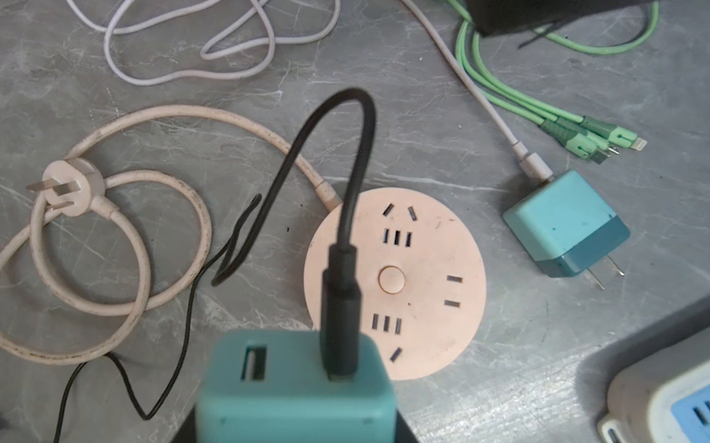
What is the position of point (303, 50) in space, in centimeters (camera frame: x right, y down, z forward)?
(-3.9, -11.7, 25.4)

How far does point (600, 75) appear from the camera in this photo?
259mm

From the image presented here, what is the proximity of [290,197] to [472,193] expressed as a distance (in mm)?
119

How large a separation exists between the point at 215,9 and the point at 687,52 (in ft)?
1.042

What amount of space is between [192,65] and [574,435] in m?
0.334

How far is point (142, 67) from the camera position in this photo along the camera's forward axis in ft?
0.811

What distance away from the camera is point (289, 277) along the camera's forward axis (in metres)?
0.232

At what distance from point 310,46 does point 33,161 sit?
8.93 inches

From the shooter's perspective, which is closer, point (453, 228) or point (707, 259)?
point (453, 228)

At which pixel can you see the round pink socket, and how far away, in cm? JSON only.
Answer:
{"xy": [424, 263], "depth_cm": 20.9}

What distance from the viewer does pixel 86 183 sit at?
206 millimetres

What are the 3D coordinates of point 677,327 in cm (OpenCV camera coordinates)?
(18.1, 5.7, 24.1)

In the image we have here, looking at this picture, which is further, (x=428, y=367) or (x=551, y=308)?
(x=551, y=308)

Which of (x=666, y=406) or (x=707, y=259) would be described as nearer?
(x=666, y=406)

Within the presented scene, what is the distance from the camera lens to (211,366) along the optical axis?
0.072m

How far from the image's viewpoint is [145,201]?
23.3 centimetres

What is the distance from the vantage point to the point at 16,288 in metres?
0.220

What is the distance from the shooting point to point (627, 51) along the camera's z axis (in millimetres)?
262
